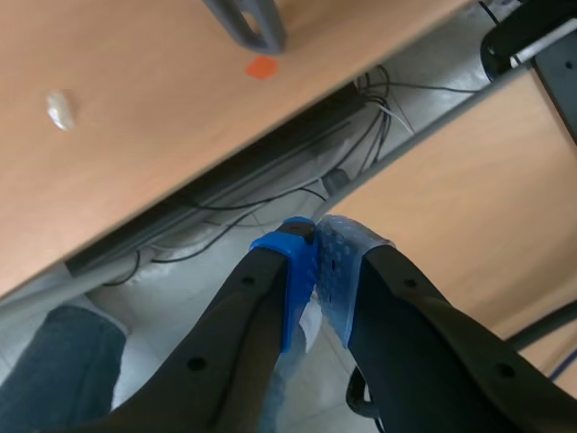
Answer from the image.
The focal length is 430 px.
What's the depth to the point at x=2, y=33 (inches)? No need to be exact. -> 16 inches.
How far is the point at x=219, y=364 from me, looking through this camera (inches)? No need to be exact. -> 3 inches.
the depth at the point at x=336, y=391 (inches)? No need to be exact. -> 47 inches.
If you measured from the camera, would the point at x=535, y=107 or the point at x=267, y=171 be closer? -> The point at x=535, y=107.
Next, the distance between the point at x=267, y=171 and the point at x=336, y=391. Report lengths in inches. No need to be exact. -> 31 inches.
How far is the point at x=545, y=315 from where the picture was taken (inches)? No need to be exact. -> 14 inches.
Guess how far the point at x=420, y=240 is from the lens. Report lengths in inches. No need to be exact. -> 15 inches.
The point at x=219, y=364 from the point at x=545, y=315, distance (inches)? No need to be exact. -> 14 inches.
